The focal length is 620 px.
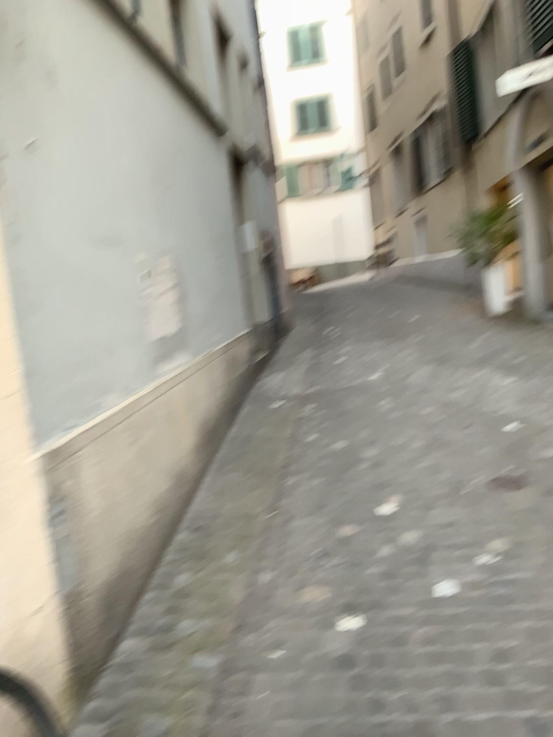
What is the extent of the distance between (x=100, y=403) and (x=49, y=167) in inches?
33.6

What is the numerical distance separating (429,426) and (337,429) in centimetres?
64

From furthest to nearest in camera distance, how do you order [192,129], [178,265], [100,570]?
1. [192,129]
2. [178,265]
3. [100,570]

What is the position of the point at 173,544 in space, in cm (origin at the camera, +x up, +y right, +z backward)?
(-84, -49, -290)

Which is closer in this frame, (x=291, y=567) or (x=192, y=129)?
(x=291, y=567)

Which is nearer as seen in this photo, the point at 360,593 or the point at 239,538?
the point at 360,593

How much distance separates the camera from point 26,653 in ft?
5.48

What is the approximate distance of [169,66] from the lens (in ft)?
12.7

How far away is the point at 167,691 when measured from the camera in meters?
2.01

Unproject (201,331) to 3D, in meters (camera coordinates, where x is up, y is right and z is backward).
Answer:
(0.23, -0.50, -4.05)

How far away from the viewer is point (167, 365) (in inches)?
127

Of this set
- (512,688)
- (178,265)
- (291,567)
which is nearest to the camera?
(512,688)

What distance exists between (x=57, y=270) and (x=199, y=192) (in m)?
2.43

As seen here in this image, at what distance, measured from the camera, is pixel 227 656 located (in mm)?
2143

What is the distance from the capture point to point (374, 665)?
6.64 ft

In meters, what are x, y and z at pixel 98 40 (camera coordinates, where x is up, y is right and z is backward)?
(1.40, -0.77, -2.65)

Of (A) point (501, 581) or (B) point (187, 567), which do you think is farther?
(B) point (187, 567)

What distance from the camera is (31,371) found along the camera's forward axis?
5.94 ft

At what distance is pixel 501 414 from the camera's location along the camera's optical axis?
4301mm

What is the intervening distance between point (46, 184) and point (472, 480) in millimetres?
2534

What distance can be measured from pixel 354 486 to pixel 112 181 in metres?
2.01

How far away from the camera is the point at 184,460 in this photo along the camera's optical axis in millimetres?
3322

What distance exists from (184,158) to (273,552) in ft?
8.30
